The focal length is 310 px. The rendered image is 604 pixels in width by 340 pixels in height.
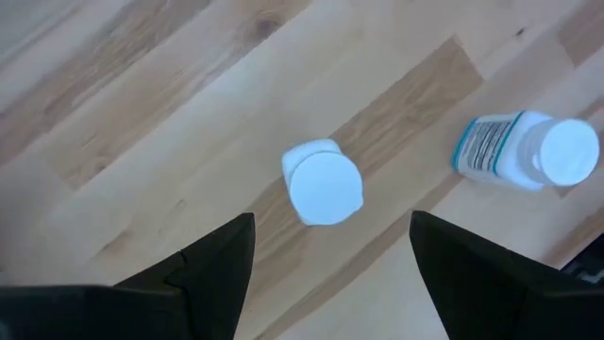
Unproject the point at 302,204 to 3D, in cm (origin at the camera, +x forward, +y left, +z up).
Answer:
(16.3, 0.1, -1.7)

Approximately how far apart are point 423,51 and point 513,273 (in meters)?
0.227

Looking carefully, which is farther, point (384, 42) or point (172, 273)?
point (384, 42)

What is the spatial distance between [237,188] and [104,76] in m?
0.127

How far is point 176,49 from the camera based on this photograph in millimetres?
225

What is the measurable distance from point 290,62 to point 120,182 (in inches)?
6.28

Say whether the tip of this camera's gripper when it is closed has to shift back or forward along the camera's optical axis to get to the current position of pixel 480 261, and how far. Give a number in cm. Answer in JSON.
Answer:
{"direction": "back", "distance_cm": 3.9}

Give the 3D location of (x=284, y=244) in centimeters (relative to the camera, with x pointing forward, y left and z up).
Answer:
(25.3, 1.7, -5.9)

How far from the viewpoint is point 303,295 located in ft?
0.854

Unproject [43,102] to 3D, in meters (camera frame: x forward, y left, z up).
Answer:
(0.219, 0.189, 0.051)

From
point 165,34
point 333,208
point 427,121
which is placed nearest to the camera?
point 333,208

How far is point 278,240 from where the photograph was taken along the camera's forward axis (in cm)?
25.2

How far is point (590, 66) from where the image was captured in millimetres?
266

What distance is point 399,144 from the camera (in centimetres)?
25.4

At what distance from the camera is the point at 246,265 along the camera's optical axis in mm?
93

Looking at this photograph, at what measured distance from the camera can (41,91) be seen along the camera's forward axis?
218 mm

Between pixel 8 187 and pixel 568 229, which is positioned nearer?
pixel 8 187

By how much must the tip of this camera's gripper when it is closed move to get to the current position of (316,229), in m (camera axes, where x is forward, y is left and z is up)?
(0.145, 0.000, -0.027)

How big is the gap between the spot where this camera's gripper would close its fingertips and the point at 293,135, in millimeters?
144

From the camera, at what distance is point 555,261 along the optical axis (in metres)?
0.284

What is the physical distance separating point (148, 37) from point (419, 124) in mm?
220

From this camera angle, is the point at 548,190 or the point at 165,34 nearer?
the point at 165,34

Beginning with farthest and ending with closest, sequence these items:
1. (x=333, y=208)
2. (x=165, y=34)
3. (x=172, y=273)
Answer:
(x=165, y=34), (x=333, y=208), (x=172, y=273)

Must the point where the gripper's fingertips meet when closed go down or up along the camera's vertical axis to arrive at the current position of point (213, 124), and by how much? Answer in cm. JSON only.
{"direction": "up", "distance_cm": 5.7}

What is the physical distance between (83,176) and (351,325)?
0.820 feet

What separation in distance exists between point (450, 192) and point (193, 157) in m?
0.216

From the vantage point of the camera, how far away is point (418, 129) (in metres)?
0.254
